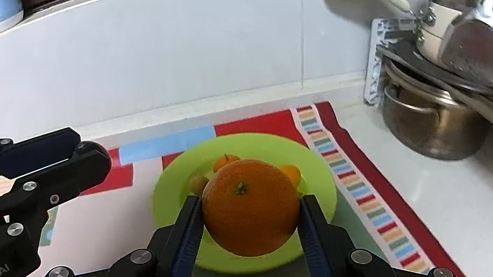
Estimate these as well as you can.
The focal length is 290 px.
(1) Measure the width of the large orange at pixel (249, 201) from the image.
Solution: 0.039 metres
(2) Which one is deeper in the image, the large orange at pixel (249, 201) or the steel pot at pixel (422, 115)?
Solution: The steel pot is more distant.
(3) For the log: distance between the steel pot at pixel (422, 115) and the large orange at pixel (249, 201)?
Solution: My estimate is 0.350 metres.
